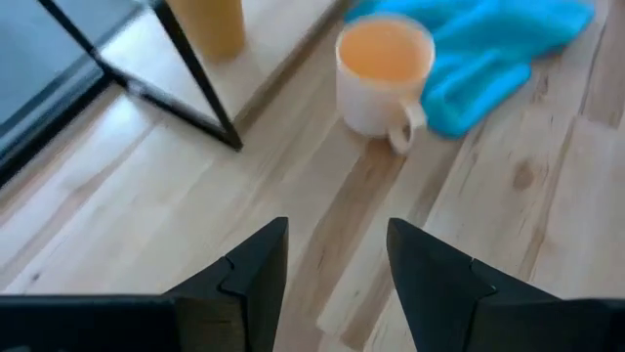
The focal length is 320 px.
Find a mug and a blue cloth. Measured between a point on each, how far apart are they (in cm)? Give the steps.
Mug: at (385, 43), depth ≈ 31.1 cm
Blue cloth: at (491, 33), depth ≈ 36.4 cm
Difference across the image ≈ 14.0 cm
Depth difference = 36.4 - 31.1 = 5.3 cm
Total distance = √(difference across the image² + depth difference²) = √(14.0² + 5.3²) = 15.0 cm
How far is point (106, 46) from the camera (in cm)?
35.9
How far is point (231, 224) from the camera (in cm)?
31.3
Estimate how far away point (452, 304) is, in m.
0.064
